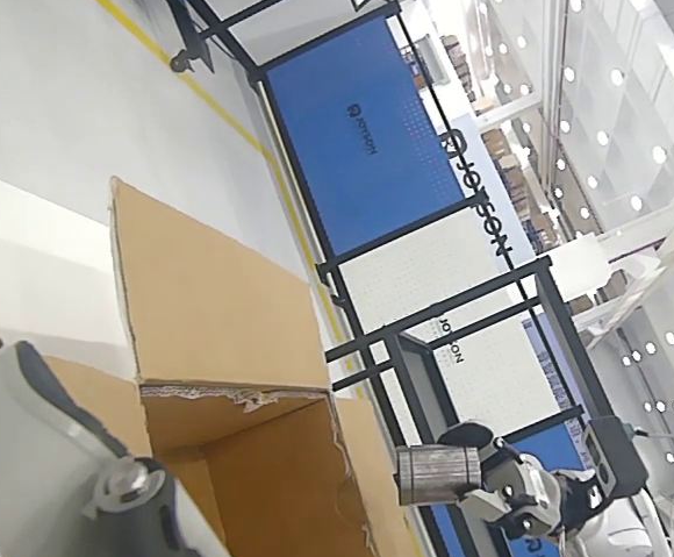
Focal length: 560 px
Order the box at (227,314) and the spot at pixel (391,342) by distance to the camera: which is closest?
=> the box at (227,314)
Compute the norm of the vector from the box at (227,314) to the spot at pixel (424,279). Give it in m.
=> 3.05 metres
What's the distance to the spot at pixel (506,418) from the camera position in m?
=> 3.05 metres
